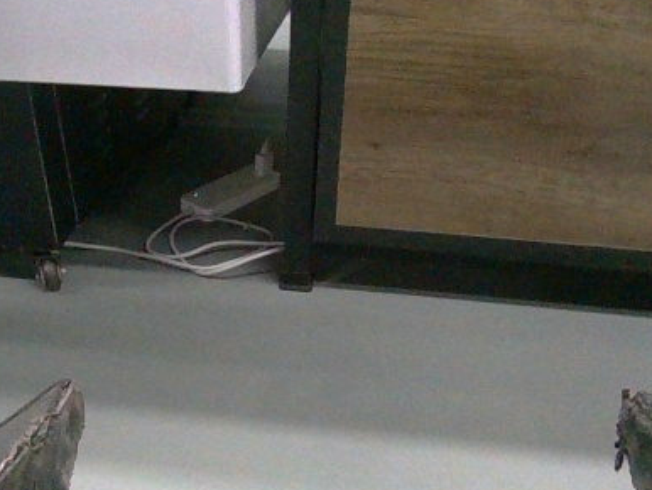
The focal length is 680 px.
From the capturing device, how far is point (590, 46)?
84.9 centimetres

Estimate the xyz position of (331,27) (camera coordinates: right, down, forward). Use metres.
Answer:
(0.007, -0.279, 0.878)

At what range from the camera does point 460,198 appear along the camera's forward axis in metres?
0.971

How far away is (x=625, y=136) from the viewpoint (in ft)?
2.992

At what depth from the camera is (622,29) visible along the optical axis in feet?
2.787

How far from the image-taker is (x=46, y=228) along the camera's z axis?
1.033 m

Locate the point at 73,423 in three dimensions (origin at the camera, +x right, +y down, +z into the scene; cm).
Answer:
(-3.6, 2.6, 9.4)

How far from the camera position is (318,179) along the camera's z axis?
0.975 m

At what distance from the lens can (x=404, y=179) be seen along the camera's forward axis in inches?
38.31

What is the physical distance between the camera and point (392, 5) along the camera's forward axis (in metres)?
0.851

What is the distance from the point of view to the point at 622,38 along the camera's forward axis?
2.805 ft

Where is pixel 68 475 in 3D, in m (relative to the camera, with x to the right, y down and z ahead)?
(-0.037, 0.033, 0.092)
